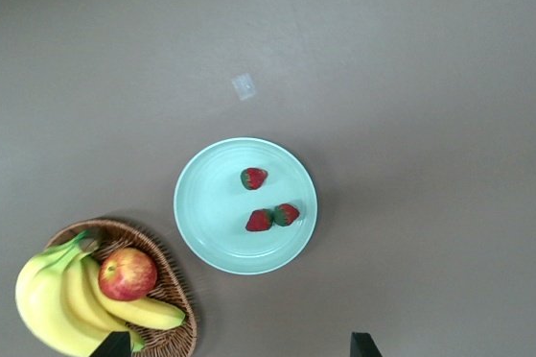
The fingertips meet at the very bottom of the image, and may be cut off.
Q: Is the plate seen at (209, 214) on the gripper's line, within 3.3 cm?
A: no
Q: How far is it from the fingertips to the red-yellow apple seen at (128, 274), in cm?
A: I'd put it at 39 cm.
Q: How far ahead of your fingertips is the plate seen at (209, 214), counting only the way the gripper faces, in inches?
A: Around 15 in forward.
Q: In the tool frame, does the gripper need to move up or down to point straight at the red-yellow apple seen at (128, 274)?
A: Move the gripper down.
